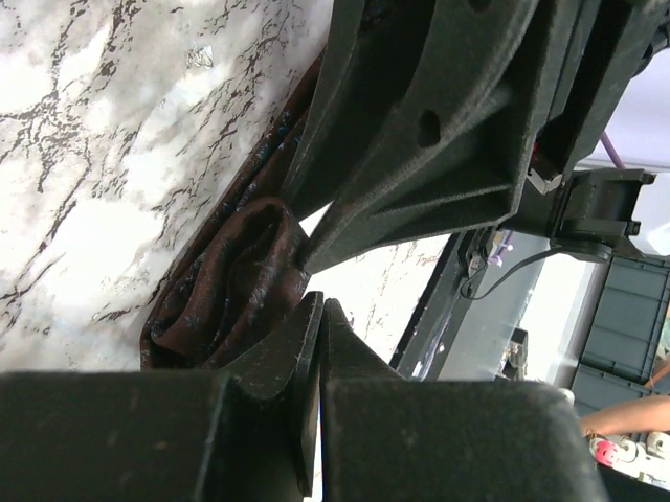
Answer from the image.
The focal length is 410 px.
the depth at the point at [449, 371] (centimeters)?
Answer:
51.2cm
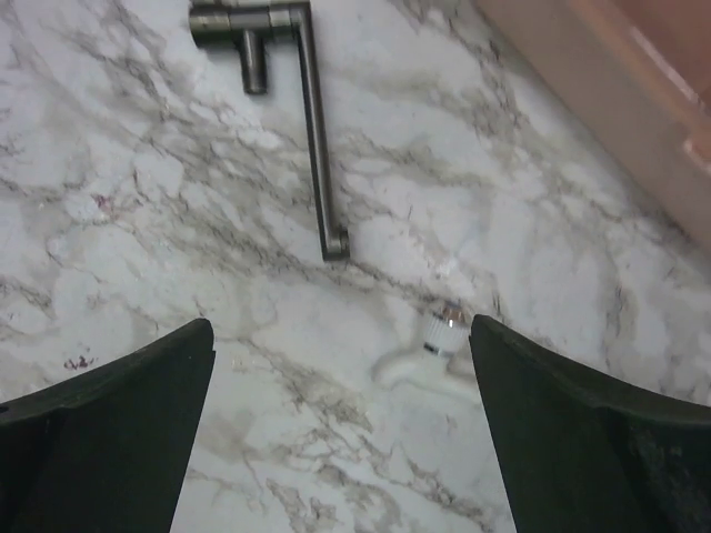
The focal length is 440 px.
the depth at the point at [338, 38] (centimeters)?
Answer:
33.7cm
